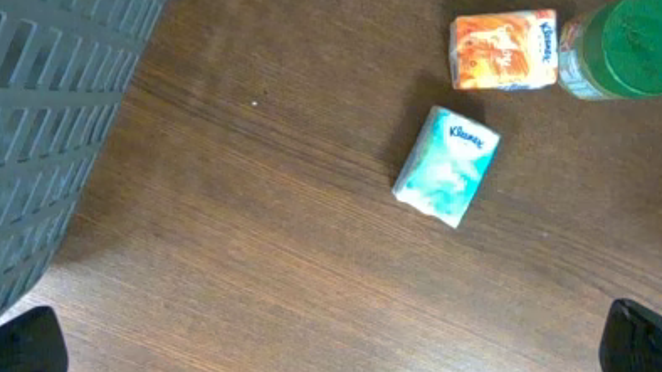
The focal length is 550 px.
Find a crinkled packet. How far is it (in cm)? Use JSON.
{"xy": [446, 165], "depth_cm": 39.1}
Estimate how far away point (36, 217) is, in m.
0.322
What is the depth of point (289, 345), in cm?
42.4
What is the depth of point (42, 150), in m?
0.285
